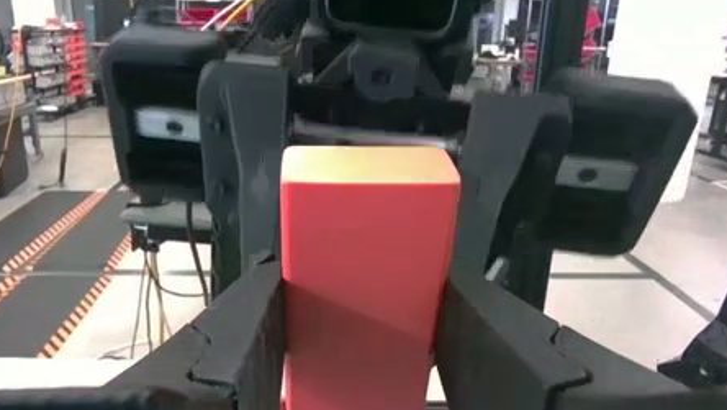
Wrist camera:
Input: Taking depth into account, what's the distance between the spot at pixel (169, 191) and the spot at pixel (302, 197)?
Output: 125mm
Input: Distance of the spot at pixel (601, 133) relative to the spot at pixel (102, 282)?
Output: 2894mm
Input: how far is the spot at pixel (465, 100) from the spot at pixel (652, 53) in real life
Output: 4161mm
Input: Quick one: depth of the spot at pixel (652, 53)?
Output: 3736mm
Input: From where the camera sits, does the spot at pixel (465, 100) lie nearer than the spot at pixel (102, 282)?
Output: yes
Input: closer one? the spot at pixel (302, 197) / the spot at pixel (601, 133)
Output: the spot at pixel (302, 197)
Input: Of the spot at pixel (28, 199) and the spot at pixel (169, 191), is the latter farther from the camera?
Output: no
